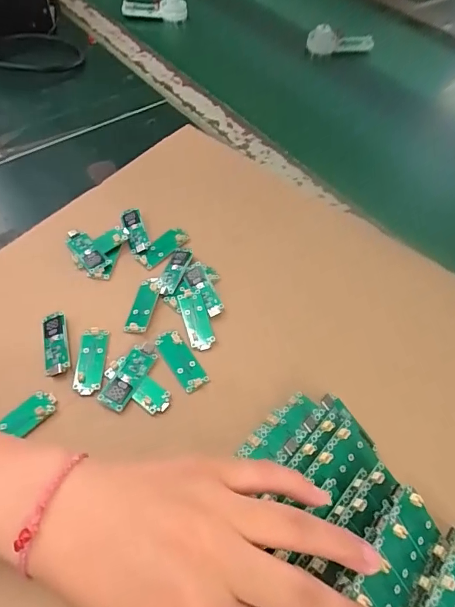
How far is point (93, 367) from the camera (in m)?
0.301
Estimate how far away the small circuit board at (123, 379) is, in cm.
29.7
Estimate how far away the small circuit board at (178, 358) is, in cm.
30.7
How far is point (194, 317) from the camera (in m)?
0.325
